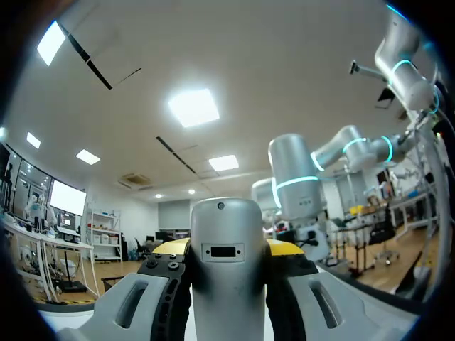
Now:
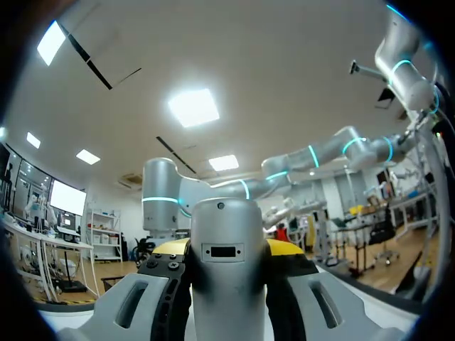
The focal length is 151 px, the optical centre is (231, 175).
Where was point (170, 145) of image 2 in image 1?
[170, 146]
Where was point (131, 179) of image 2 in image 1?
[131, 179]
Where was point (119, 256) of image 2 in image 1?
[119, 256]
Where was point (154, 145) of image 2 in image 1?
[154, 146]
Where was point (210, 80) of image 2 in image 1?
[210, 80]
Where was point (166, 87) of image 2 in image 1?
[165, 87]
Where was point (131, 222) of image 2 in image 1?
[131, 222]
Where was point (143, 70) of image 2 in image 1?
[143, 70]
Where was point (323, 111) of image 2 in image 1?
[323, 111]
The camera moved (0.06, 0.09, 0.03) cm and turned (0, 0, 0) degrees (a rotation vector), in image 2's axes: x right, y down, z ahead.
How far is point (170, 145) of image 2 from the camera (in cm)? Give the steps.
Match in image 1: (170, 146)
Lens distortion: small
Without the rotation = (170, 146) rotated by (0, 0, 0) degrees = (170, 146)
Shift in y = 146 - 145 = 1 px, too small to triangulate
Estimated depth ≈ 271.9 cm
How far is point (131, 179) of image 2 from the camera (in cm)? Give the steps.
Match in image 1: (131, 179)
Lens distortion: too large to triangulate
Estimated depth ≈ 373.1 cm
